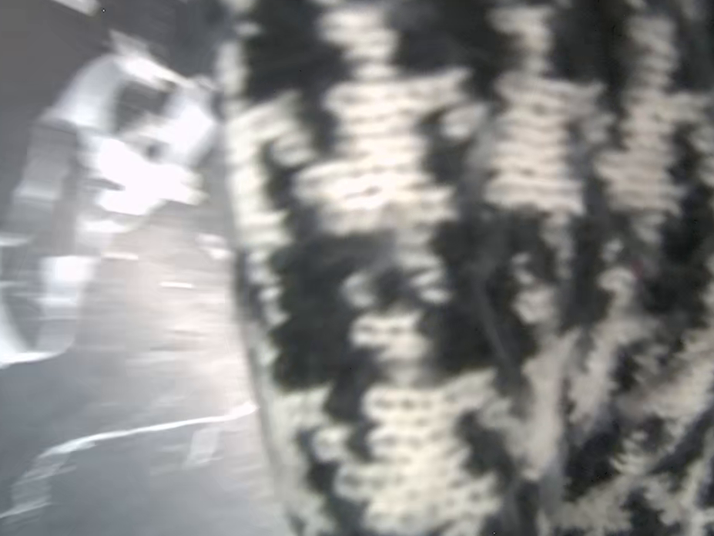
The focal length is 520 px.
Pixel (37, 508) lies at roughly 141 mm from the camera.
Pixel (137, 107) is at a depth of 119 mm.
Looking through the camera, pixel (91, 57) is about 117 mm away.
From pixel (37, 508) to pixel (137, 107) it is 91 mm.
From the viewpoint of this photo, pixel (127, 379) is 132 mm away.
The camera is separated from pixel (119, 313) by 129 mm.
